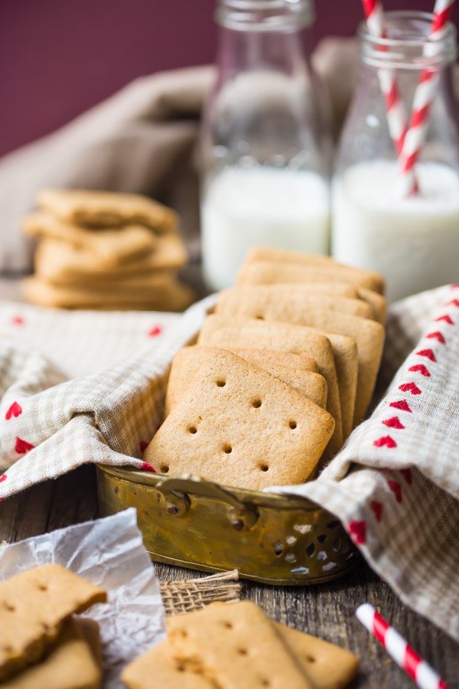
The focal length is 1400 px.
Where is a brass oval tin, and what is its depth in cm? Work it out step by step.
Location: (230, 527)
Edge pixels: (99, 493), (356, 560)
Apparent size = sqrt((356 - 99)**2 + (560 - 493)**2) = 266 px
Physical size ~ 9.7 cm
Depth = focal length * physical size / apparent size = 1400 * 9.7 / 266 = 51.1 cm
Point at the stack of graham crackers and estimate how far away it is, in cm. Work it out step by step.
Location: (275, 372)
Edge pixels: (178, 473), (359, 269)
Apparent size = sqrt((359 - 178)**2 + (473 - 269)**2) = 273 px
Physical size ~ 10.7 cm
Depth = focal length * physical size / apparent size = 1400 * 10.7 / 273 = 54.9 cm
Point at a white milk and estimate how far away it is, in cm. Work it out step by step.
Location: (261, 217)
Edge pixels: (203, 241), (328, 189)
Apparent size = sqrt((328 - 203)**2 + (241 - 189)**2) = 135 px
Physical size ~ 7.1 cm
Depth = focal length * physical size / apparent size = 1400 * 7.1 / 135 = 73.6 cm
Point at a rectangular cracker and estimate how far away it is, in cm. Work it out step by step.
Location: (240, 429)
Edge pixels: (162, 424), (332, 432)
Apparent size = sqrt((332 - 162)**2 + (432 - 424)**2) = 170 px
Physical size ~ 6.4 cm
Depth = focal length * physical size / apparent size = 1400 * 6.4 / 170 = 52.7 cm
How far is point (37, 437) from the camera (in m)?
0.552
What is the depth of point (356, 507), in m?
0.485
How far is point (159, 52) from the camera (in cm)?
93.9
